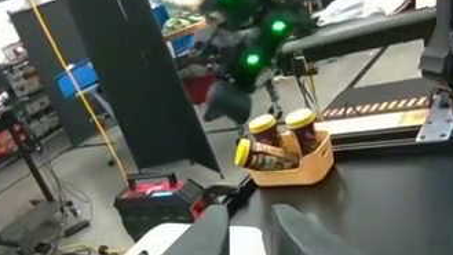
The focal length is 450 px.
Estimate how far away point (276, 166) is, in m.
0.793
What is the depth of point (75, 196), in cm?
380.8
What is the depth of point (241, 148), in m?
0.814
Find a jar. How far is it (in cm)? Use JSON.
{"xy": [302, 117], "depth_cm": 74.6}
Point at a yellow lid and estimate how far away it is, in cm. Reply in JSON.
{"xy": [262, 124], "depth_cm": 77.4}
